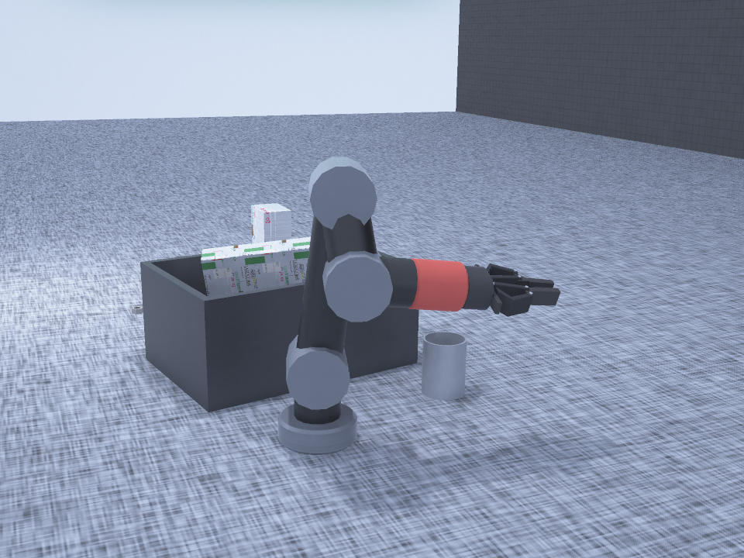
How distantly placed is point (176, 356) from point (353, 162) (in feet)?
1.50

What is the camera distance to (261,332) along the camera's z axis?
50.98 inches

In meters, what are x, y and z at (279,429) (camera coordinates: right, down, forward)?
(-0.124, 0.202, 1.174)

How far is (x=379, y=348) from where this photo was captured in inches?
56.19

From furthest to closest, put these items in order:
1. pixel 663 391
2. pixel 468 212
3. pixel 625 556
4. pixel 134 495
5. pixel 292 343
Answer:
pixel 468 212 > pixel 663 391 > pixel 292 343 > pixel 134 495 > pixel 625 556

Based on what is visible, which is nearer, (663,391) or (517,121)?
(663,391)

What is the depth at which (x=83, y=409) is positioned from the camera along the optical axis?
128.0 centimetres

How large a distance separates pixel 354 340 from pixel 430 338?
124 mm

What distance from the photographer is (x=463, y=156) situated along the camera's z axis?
408.9cm

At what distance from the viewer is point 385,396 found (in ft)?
4.40

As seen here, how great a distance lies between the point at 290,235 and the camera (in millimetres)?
1860

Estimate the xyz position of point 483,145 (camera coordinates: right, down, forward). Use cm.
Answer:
(58.3, -69.6, 455.0)

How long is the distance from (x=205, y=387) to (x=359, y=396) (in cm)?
23.4

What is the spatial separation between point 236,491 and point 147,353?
48.7 centimetres

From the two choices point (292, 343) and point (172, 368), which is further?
point (172, 368)

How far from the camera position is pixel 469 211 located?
9.137ft

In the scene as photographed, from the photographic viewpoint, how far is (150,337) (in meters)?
1.45

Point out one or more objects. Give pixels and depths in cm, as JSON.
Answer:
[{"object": "box", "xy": [254, 266], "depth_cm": 138.2}]
